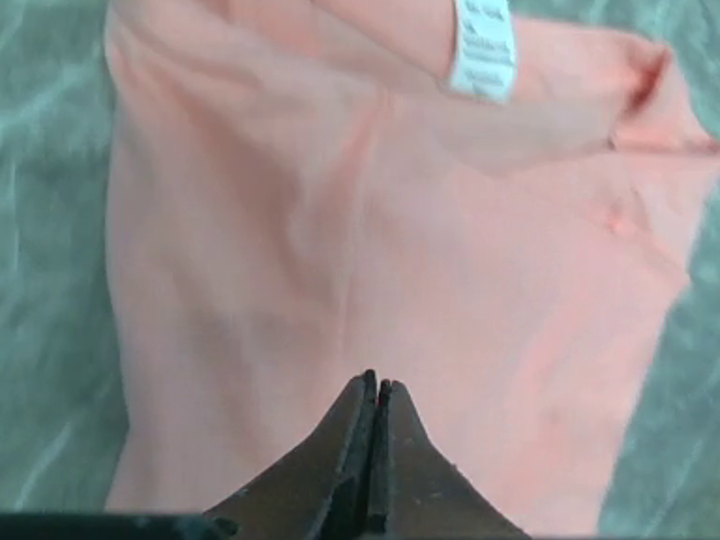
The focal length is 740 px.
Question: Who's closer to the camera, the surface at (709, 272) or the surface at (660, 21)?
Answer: surface at (660, 21)

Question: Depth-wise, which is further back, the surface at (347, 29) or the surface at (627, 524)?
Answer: surface at (627, 524)

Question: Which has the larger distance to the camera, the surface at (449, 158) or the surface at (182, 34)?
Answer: surface at (449, 158)

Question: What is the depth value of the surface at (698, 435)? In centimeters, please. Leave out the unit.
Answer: 38.1

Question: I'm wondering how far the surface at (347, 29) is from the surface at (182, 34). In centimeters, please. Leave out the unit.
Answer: 5.1

